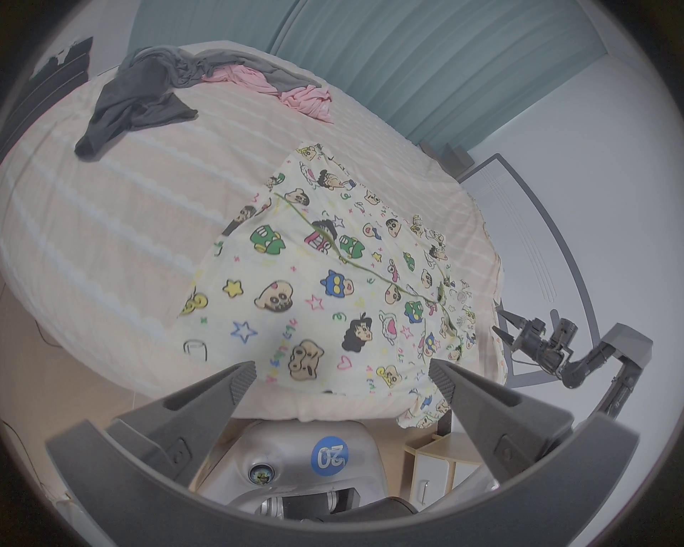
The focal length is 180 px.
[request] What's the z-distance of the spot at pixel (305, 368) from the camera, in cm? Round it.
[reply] Close to 20 cm.
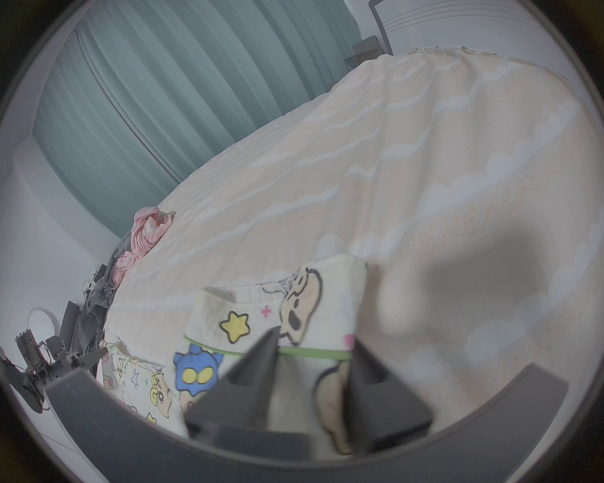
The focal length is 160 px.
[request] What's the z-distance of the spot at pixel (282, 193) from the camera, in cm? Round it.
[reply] Close to 18 cm.
